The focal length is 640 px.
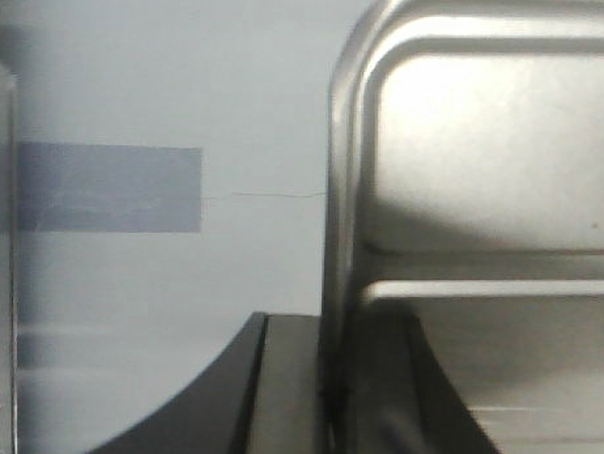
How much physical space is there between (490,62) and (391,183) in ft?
0.094

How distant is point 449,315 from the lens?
12.8cm

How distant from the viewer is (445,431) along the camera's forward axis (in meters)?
0.078

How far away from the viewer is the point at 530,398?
0.452 ft

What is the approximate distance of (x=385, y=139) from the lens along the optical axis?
12.0 cm

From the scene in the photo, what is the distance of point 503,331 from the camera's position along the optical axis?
132 mm

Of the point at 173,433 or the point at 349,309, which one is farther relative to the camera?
the point at 349,309

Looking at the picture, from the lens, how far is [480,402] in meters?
0.136

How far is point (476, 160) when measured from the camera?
12.3cm

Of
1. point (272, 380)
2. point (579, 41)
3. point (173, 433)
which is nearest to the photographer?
point (173, 433)

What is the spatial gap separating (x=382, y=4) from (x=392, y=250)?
4.5 cm

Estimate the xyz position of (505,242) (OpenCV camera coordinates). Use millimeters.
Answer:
(40, 3, 128)

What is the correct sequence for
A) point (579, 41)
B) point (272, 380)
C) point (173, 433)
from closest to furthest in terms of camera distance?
point (173, 433) → point (272, 380) → point (579, 41)

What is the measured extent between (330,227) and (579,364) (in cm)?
6.6

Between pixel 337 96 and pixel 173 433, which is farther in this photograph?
pixel 337 96

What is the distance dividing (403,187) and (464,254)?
0.063ft

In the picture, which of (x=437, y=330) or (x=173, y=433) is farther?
(x=437, y=330)

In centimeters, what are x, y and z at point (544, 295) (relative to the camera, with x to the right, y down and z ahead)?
(4.8, 1.3, 12.7)

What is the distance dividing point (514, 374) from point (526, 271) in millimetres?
23

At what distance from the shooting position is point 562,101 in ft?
0.403

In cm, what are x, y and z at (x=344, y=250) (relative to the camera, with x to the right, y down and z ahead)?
(0.8, 0.4, 11.7)

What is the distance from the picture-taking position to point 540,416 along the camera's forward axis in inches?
5.48

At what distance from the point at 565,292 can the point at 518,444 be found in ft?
0.129
